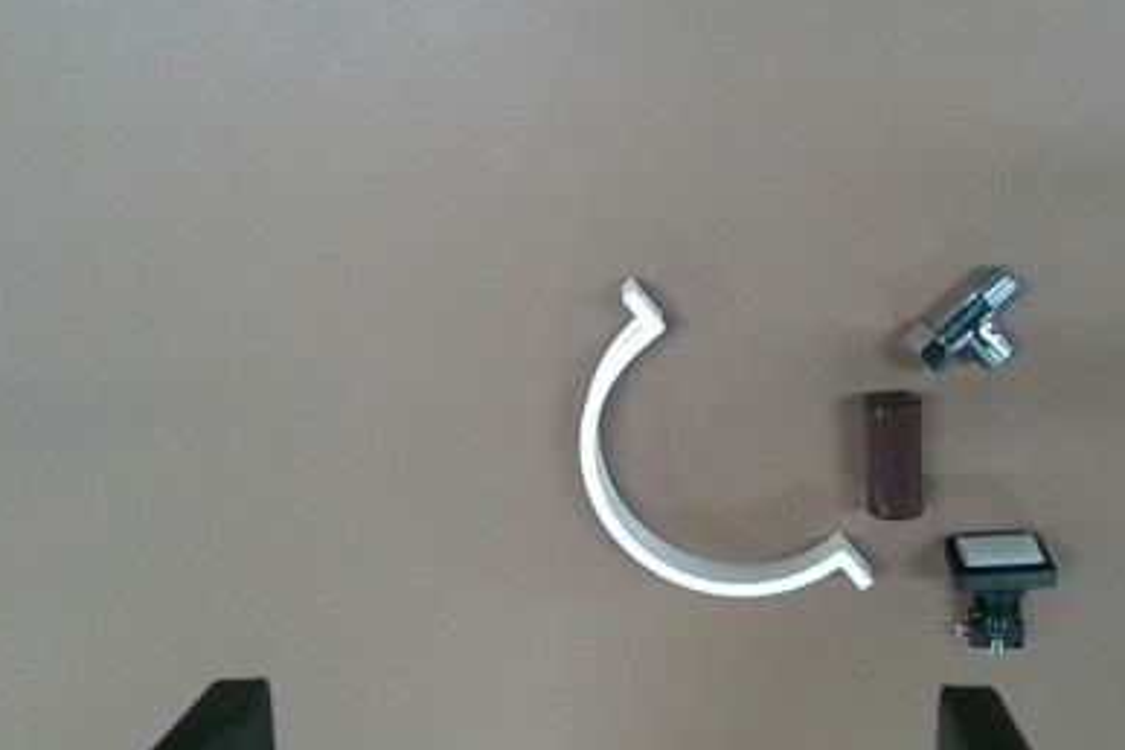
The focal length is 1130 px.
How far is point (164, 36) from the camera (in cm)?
55.1
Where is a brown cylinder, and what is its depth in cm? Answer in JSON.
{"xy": [893, 414], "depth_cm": 55.6}
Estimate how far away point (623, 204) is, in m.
0.563
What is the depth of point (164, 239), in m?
0.576
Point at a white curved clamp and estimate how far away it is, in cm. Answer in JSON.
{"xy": [728, 579], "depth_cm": 59.1}
